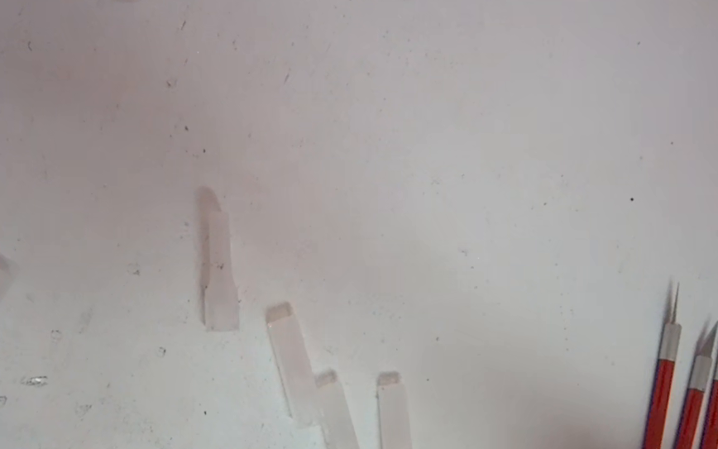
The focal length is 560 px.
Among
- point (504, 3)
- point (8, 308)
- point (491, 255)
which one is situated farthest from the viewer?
point (504, 3)

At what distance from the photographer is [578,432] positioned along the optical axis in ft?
1.010

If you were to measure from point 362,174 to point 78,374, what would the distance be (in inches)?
5.45

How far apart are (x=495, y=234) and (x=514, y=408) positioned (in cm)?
8.0

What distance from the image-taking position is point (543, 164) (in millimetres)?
313

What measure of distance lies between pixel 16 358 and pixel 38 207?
0.152 ft

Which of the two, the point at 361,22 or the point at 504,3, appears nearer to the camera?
the point at 361,22

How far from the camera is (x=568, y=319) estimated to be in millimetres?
313

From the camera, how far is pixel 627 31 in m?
0.367

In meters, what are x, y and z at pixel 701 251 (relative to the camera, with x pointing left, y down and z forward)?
(-0.204, 0.020, 0.390)

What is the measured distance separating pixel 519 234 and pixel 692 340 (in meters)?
0.156

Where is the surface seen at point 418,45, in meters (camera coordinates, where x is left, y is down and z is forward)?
(-0.024, -0.074, 0.274)

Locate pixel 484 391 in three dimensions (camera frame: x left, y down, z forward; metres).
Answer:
(-0.057, 0.075, 0.272)

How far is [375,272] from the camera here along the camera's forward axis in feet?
0.800

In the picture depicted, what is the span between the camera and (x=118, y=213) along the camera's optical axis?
18.2 cm

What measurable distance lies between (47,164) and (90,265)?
0.110 ft

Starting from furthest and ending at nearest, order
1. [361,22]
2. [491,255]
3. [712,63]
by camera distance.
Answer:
[712,63]
[491,255]
[361,22]

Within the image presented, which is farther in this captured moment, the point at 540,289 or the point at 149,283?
the point at 540,289

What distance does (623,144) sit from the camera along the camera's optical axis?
0.354 m

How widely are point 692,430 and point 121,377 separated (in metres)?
0.335

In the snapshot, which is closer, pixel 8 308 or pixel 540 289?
pixel 8 308

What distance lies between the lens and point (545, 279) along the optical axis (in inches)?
12.02

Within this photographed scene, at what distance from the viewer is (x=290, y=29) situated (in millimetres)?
234
